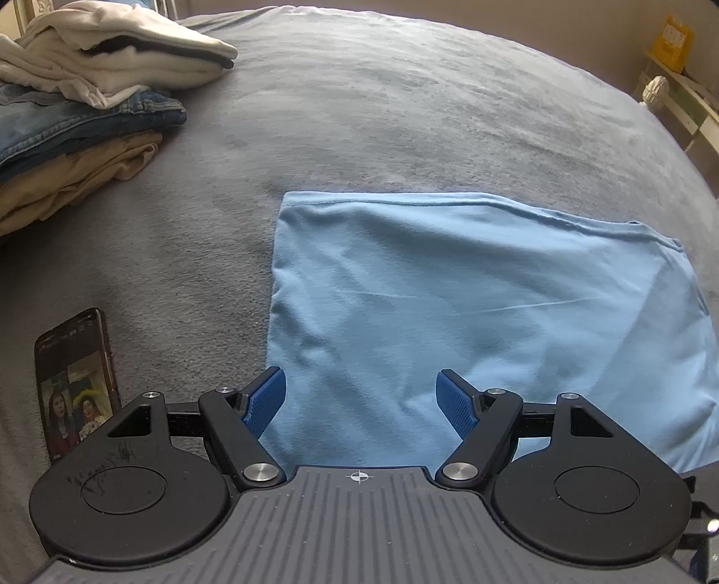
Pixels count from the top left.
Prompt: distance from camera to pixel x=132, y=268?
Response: 20.7 centimeters.

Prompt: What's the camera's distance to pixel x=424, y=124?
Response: 31.9 centimeters.

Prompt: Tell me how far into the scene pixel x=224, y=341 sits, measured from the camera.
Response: 19.1 centimeters.

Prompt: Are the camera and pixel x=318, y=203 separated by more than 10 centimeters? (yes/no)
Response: Yes.

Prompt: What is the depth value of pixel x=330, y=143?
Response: 28.7 centimeters.

